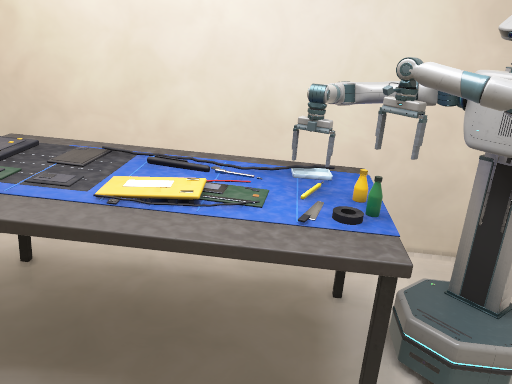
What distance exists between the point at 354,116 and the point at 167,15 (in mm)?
1328

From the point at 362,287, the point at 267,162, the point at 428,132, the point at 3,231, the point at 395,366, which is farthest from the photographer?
the point at 428,132

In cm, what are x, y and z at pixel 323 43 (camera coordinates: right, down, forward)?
(41.3, -90.9, 282.7)

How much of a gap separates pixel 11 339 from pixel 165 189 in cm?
103.7

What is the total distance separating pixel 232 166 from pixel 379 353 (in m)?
1.048

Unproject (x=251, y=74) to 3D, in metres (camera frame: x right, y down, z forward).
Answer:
(-0.028, -0.744, 2.924)

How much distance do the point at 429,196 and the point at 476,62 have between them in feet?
2.881

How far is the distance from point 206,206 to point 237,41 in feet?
5.110

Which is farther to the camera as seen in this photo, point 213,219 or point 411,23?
point 411,23

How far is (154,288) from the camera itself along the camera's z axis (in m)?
2.508

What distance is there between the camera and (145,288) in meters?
2.501

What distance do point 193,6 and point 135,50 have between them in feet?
1.525

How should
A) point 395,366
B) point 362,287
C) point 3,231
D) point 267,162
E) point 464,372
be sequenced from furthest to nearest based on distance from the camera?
point 362,287
point 267,162
point 395,366
point 464,372
point 3,231

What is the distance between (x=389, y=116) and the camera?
2.931m

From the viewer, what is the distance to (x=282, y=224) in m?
1.582

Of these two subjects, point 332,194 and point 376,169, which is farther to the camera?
point 376,169

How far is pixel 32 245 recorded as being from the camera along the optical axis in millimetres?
2865

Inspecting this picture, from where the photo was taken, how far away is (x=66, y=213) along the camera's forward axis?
152.5 cm

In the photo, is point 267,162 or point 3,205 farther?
point 267,162

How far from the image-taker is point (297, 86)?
2.923 m

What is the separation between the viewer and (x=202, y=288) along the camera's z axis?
2.547 metres

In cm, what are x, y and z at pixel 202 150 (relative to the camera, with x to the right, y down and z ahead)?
(-36.0, -28.0, 311.1)

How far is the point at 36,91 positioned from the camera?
308.3 centimetres
